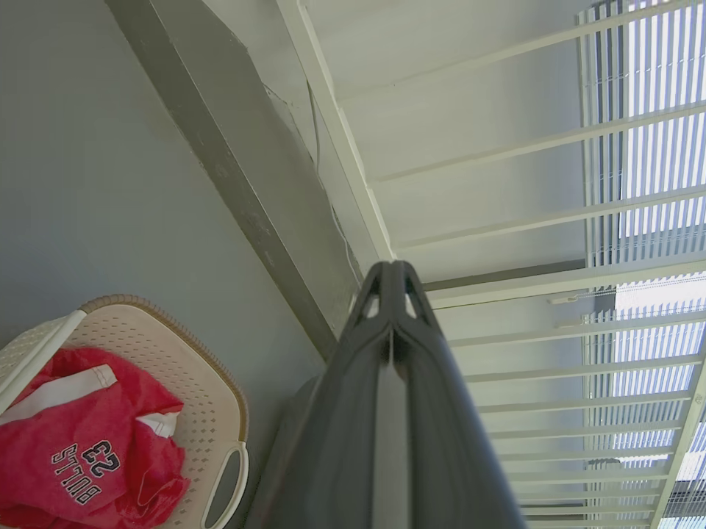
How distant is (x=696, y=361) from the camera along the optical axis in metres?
0.940

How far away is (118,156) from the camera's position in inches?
21.15

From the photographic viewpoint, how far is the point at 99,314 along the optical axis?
390 millimetres

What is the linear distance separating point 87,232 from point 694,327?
4.508 feet

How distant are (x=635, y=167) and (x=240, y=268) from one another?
0.851 metres

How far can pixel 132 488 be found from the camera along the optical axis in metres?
0.396

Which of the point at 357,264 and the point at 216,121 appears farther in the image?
the point at 357,264

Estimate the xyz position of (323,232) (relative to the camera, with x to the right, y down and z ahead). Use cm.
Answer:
(-7.8, -8.7, 98.3)

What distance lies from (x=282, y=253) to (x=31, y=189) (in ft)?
1.436

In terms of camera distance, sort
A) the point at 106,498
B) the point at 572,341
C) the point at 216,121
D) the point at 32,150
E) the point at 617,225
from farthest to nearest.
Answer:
the point at 572,341 > the point at 617,225 > the point at 216,121 > the point at 32,150 > the point at 106,498

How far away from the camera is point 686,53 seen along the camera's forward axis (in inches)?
23.86

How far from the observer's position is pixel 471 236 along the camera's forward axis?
848mm

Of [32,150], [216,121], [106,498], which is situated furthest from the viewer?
[216,121]

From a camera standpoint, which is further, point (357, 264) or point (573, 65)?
point (357, 264)

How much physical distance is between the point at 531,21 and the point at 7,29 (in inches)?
33.47

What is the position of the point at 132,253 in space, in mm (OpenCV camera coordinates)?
(-318, -17, 538)

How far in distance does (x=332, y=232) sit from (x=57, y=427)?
0.761 m

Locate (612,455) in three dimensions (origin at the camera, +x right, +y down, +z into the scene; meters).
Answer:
(0.904, 0.671, 1.196)

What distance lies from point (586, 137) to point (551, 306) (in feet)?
1.673

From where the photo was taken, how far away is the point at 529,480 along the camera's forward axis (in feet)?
4.506

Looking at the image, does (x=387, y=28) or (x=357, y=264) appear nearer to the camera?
(x=387, y=28)

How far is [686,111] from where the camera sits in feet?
1.984

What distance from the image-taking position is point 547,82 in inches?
29.42
